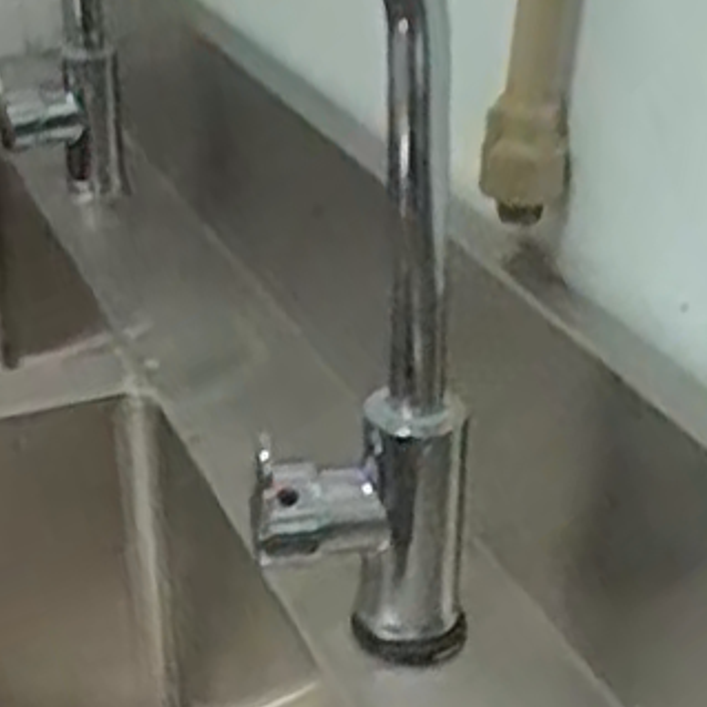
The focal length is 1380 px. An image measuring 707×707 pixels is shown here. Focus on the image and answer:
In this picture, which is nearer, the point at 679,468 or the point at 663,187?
the point at 663,187

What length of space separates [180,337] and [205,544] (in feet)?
0.45

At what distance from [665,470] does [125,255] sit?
2.151 feet

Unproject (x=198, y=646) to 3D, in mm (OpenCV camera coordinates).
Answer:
(-107, 202, 953)

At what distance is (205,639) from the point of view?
3.112 feet

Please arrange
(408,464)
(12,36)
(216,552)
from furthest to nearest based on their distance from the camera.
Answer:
1. (12,36)
2. (216,552)
3. (408,464)

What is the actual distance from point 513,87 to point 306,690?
49.5 centimetres

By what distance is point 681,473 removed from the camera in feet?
2.23

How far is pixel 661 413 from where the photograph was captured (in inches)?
25.97

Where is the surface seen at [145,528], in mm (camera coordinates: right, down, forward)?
(-137, 115, 904)

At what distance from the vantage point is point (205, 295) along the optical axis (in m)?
0.91

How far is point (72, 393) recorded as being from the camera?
0.82 m

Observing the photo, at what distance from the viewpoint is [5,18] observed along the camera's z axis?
1342 mm

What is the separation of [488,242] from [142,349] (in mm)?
351

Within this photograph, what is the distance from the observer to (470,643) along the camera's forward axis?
633 mm

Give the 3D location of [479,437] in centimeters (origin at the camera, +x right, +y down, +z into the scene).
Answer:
(6.7, 4.5, 74.3)

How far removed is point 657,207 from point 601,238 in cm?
2.8

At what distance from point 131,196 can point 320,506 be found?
630 millimetres

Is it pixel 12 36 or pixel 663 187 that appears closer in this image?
pixel 663 187

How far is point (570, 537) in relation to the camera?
2.262ft

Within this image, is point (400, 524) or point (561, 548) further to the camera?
point (561, 548)

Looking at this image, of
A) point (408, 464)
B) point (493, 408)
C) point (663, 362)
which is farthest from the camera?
point (493, 408)

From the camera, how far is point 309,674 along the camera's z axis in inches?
37.04
